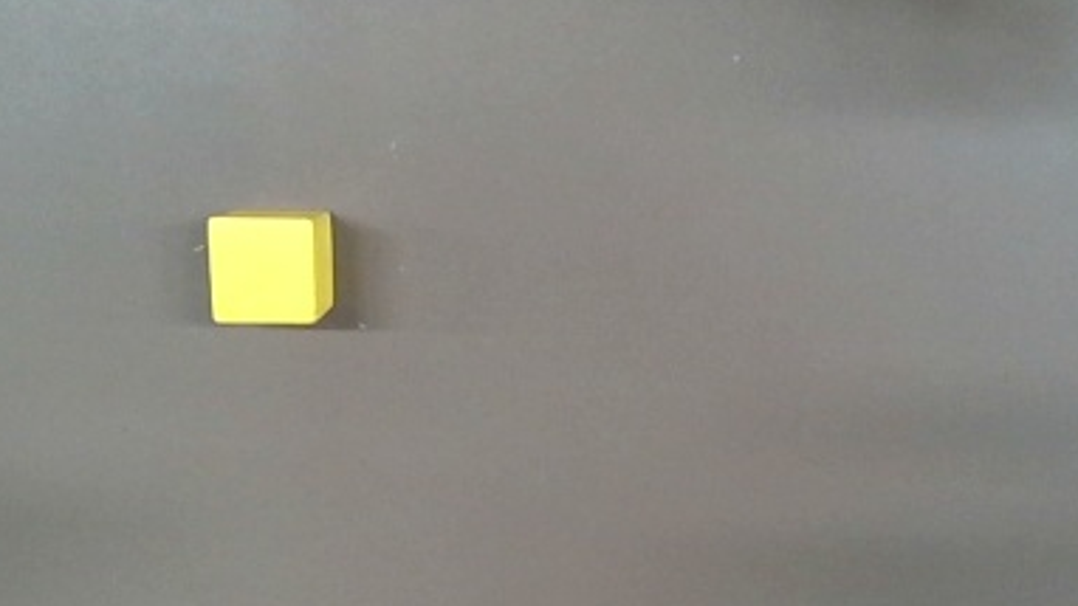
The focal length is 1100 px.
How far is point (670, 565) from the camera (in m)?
0.596
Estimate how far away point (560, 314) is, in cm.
56.4
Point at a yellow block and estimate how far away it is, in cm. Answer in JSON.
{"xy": [266, 257], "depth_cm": 50.4}
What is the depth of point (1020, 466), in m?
0.583
